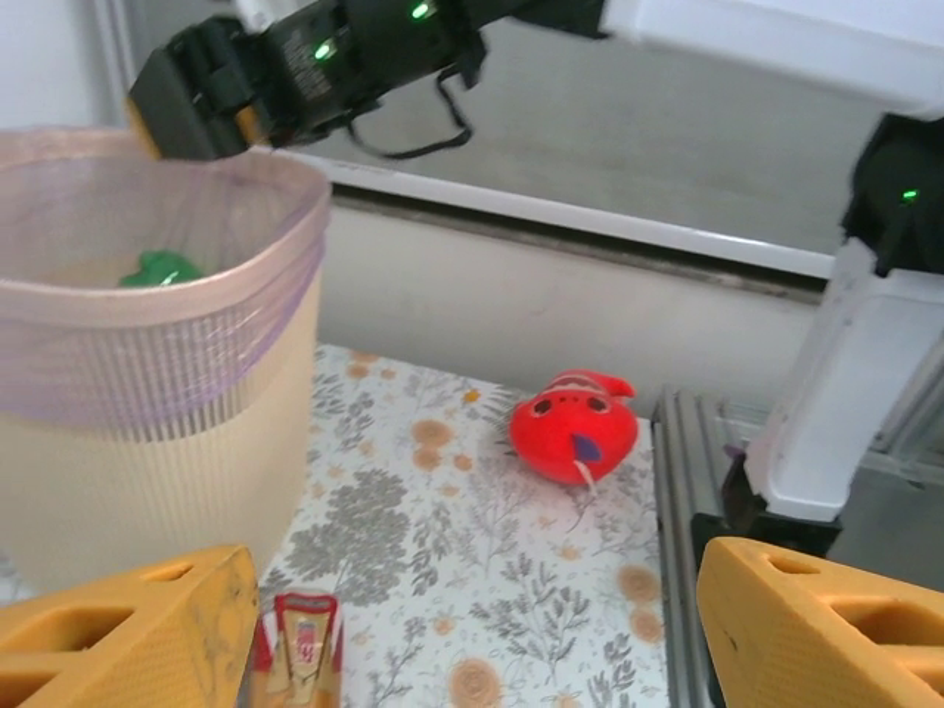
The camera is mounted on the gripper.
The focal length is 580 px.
Which horizontal direction in the frame leads the red plush toy at <575, 431> to the bin at <155, 404>? left
i need to know: does the red plush toy at <575, 431> go farther from the camera or closer to the camera when it's moved to the bin at <155, 404>? closer
Compared with 6.7 centimeters, is the red plush toy at <575, 431> narrower? Return a boolean. false
